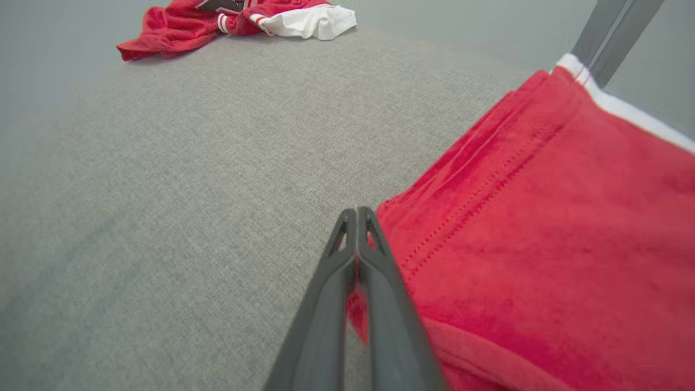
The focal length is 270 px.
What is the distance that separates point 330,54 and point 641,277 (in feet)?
0.955

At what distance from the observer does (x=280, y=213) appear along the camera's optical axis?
16.1cm

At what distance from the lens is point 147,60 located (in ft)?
1.074

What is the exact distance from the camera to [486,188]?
4.04 inches

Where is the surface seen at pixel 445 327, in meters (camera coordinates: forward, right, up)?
(0.085, 0.031, -0.043)

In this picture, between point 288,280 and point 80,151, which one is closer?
point 288,280

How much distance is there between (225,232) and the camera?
0.518 feet

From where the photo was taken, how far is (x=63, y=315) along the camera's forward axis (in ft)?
0.478

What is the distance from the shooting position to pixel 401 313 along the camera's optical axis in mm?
60

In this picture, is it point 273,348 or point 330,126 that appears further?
point 330,126

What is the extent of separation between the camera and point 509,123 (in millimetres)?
107

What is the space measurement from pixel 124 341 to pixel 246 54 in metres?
0.288

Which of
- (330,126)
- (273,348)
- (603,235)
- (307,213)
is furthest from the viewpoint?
(330,126)

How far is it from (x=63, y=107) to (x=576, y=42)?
0.735 m

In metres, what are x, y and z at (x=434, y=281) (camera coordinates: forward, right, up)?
(0.094, 0.031, -0.031)

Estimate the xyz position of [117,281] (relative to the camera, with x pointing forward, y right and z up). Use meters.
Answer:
(0.151, -0.133, -0.051)

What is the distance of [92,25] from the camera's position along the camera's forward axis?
658 millimetres

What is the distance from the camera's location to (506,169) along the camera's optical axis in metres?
0.103

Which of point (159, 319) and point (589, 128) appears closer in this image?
point (589, 128)

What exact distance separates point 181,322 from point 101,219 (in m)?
0.108

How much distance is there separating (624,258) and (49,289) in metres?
0.290

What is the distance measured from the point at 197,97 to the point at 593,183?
292 mm

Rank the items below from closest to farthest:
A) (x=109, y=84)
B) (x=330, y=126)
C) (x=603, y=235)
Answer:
(x=603, y=235) → (x=330, y=126) → (x=109, y=84)
